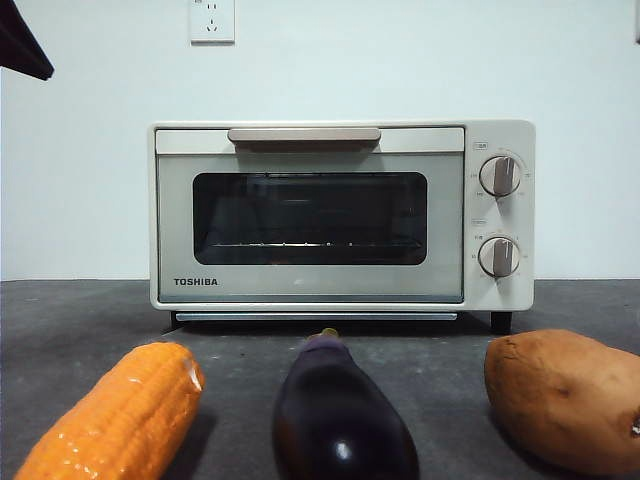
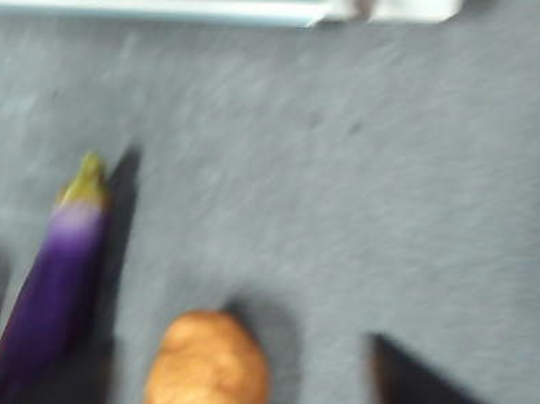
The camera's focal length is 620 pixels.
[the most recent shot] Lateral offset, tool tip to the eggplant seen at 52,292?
106 millimetres left.
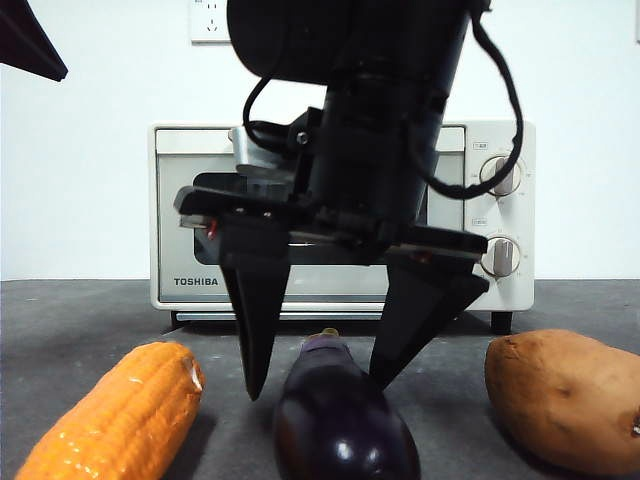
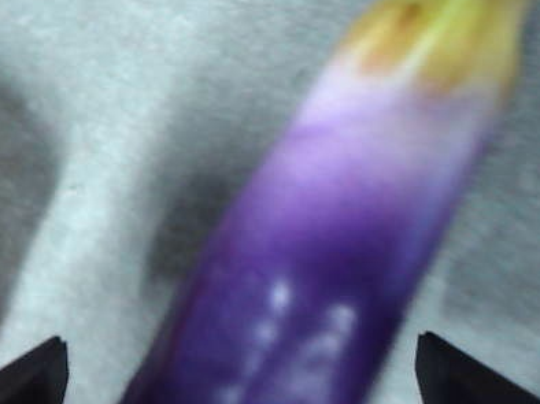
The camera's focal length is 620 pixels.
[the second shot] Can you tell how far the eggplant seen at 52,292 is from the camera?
It's 347 millimetres away.
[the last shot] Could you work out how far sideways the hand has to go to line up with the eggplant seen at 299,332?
Close to 9 millimetres right.
